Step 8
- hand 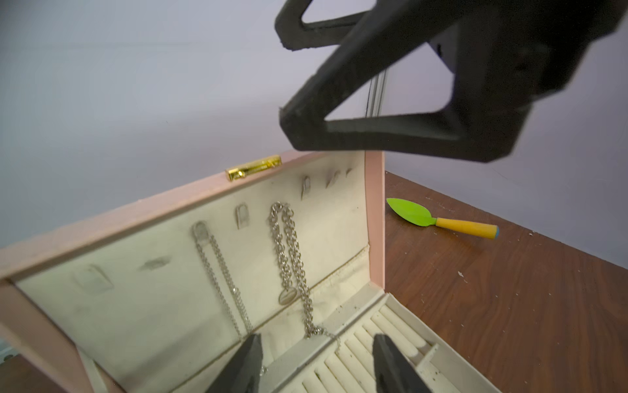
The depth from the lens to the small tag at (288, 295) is 196mm.
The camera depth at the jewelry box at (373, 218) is 234mm.
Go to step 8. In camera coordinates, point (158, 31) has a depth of 277mm.
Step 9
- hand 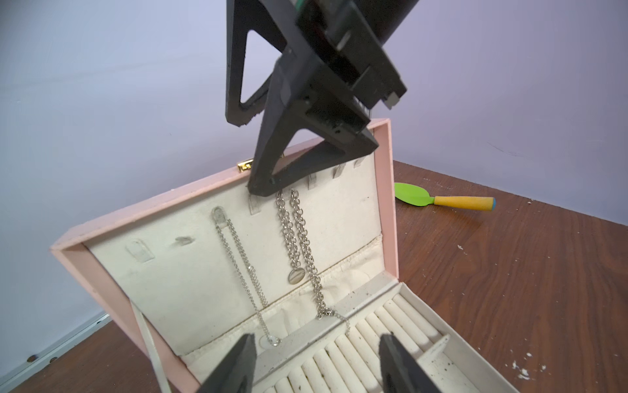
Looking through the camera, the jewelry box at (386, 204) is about 252mm away.
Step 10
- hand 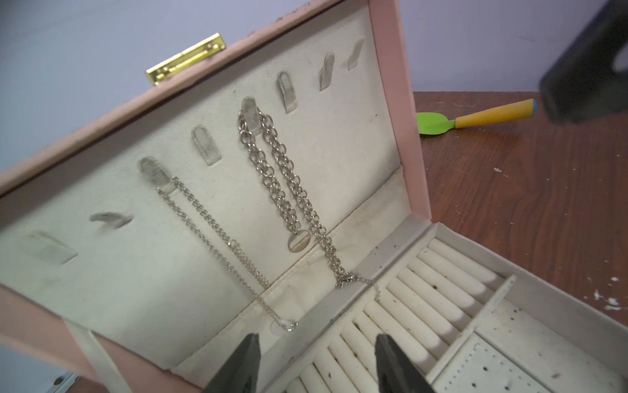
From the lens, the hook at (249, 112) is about 139mm away.
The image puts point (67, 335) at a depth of 108mm.
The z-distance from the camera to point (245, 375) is 73mm.
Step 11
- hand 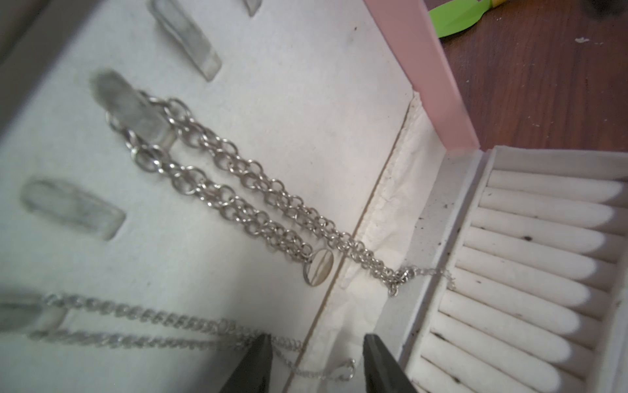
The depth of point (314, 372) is 114mm.
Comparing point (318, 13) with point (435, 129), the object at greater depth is point (435, 129).
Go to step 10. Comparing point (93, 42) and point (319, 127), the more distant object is point (93, 42).
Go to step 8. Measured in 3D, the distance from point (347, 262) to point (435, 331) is 166mm.
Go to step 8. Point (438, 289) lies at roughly 336mm from the camera.
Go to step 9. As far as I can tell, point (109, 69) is 280mm from the camera.
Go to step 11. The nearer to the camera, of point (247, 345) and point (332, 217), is point (247, 345).
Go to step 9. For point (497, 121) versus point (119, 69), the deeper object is point (497, 121).
